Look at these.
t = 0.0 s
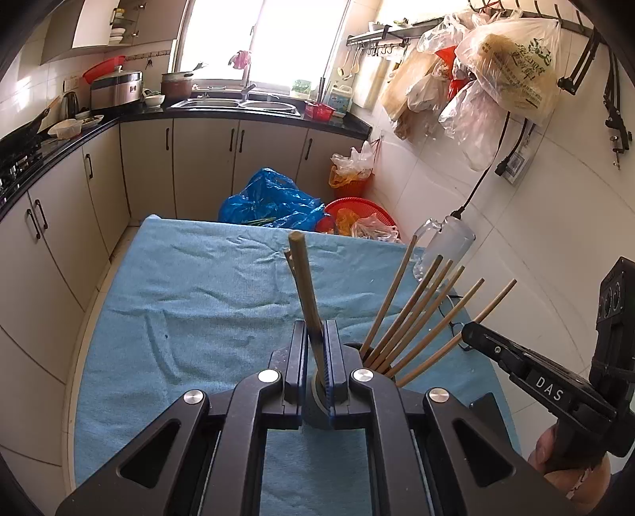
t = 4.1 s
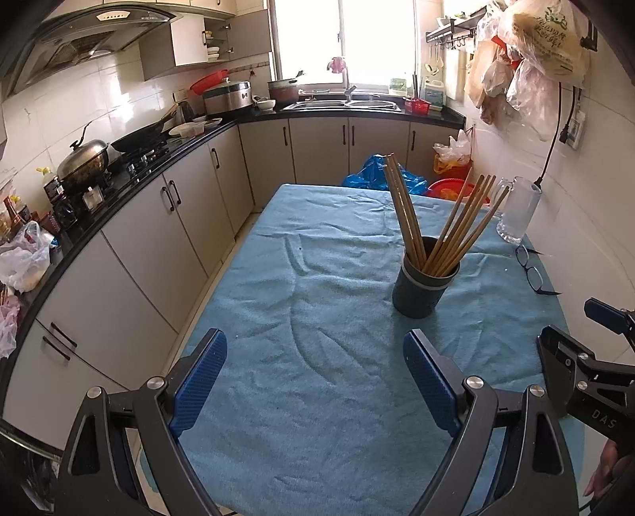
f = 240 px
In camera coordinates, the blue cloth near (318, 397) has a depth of 27 cm.
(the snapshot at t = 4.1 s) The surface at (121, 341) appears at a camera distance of 69 cm.
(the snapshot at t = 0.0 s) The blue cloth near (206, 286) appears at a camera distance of 36 cm.
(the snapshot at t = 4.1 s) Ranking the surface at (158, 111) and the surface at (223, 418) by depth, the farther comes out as the surface at (158, 111).
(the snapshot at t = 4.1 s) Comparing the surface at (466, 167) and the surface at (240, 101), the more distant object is the surface at (240, 101).
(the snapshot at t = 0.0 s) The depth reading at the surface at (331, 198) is 149 cm.
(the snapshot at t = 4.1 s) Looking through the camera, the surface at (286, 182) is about 164 cm away.
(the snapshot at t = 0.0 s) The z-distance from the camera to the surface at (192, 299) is 33 cm.
